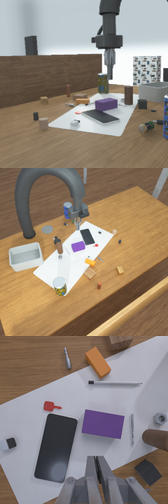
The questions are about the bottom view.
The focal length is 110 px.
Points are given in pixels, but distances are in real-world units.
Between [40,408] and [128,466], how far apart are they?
26.3 centimetres

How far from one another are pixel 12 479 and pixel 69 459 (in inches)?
5.76

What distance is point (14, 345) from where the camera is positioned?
287mm

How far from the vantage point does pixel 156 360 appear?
0.278 meters

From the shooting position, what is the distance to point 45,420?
0.276 metres

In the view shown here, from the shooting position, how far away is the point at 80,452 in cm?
28.1

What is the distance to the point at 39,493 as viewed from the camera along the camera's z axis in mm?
282

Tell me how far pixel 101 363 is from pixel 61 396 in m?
0.124

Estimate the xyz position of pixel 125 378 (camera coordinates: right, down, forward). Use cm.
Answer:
(10.3, -10.3, 28.0)

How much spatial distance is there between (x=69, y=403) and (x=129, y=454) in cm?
19.7

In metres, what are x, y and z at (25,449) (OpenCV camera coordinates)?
(-0.141, 0.072, 0.284)

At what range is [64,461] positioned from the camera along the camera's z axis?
273 millimetres

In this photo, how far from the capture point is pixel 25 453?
0.930 feet

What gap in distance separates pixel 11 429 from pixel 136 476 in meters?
0.332

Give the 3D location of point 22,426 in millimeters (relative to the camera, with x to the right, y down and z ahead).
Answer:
(-149, 16, 284)

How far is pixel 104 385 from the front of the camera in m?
0.281

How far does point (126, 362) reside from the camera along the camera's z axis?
0.280 m
